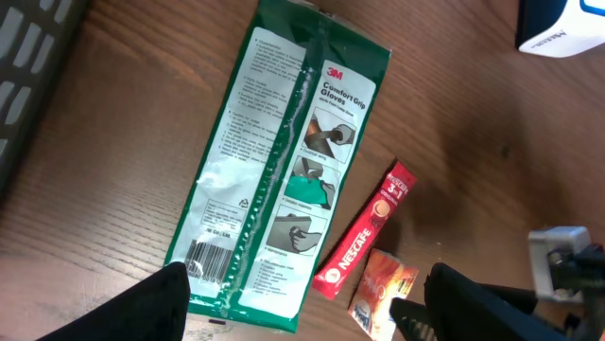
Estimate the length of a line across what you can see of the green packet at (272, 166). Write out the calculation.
Actual span: about 13.1 cm
Endpoints: (208, 143), (340, 190)
Span in pixels = sqrt((340 - 208)^2 + (190 - 143)^2) = 140 px
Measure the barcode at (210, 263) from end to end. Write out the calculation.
Actual span: about 3.6 cm
Endpoints: (187, 256), (226, 268)
Span in pixels = sqrt((226 - 187)^2 + (268 - 256)^2) = 41 px
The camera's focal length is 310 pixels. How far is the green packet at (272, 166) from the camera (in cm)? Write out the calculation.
Depth = focal length * actual span / span in pixels = 310 * 13.1 / 140 = 29.0 cm
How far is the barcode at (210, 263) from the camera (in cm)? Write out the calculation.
Depth = focal length * actual span / span in pixels = 310 * 3.6 / 41 = 27.2 cm
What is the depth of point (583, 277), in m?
0.167
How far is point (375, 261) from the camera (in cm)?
31.1
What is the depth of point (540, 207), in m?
0.395
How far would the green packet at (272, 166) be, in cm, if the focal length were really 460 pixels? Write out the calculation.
Depth = focal length * actual span / span in pixels = 460 * 13.1 / 140 = 43.0 cm
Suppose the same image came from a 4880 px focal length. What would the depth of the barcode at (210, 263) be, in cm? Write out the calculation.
Depth = focal length * actual span / span in pixels = 4880 * 3.6 / 41 = 428.5 cm
